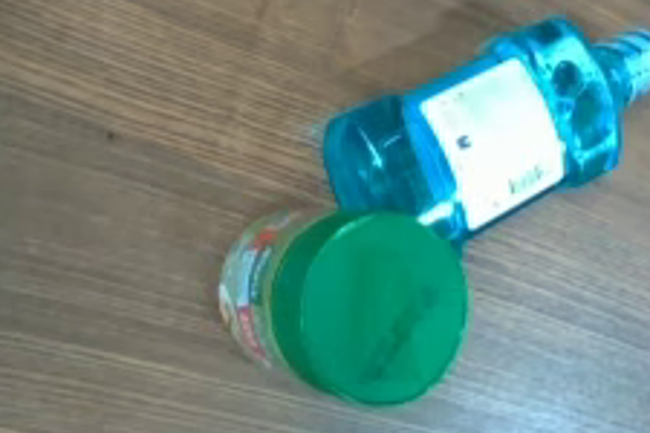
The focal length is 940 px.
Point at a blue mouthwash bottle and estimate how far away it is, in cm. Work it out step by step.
Location: (446, 154)
Endpoints: (472, 62), (537, 198)
Size in the image = sqrt((537 - 472)^2 + (198 - 62)^2) = 151 px
Actual size ≈ 6.7 cm
Depth = focal length * actual size / size in the image = 940 * 6.7 / 151 = 41.7 cm
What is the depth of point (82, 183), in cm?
36.4
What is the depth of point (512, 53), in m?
0.41
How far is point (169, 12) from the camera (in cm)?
38.4
